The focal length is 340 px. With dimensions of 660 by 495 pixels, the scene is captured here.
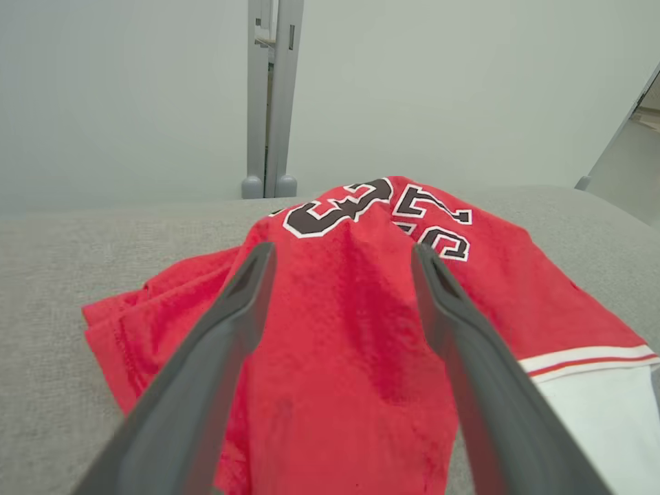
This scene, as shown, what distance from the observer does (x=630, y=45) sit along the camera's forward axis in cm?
72.9

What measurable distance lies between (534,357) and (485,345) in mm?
184

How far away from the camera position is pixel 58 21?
1.333ft

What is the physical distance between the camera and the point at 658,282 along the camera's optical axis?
0.353 metres

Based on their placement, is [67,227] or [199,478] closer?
[199,478]

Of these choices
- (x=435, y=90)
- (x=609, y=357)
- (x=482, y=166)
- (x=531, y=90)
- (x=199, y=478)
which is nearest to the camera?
(x=199, y=478)

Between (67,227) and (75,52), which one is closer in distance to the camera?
(67,227)

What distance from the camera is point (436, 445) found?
0.167 metres

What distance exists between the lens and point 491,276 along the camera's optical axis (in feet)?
0.733

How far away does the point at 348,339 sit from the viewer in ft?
0.597

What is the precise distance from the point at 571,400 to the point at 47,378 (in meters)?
0.298

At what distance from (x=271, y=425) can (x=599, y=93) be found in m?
1.063

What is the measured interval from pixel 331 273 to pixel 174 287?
0.319 feet

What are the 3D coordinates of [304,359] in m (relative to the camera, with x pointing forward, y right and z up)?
(0.171, -0.013, -0.057)

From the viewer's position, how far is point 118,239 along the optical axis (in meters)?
0.270

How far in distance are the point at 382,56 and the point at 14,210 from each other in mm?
674

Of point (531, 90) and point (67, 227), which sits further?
point (531, 90)

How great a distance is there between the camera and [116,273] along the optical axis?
23.8 cm

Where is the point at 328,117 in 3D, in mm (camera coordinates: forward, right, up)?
(617, -2, 243)

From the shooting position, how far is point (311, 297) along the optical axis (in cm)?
18.3

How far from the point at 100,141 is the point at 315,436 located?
565 millimetres

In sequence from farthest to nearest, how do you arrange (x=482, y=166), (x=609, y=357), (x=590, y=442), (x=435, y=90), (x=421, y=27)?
(x=482, y=166) → (x=435, y=90) → (x=421, y=27) → (x=609, y=357) → (x=590, y=442)

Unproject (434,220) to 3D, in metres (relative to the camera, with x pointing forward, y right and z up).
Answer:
(0.230, 0.073, 0.019)
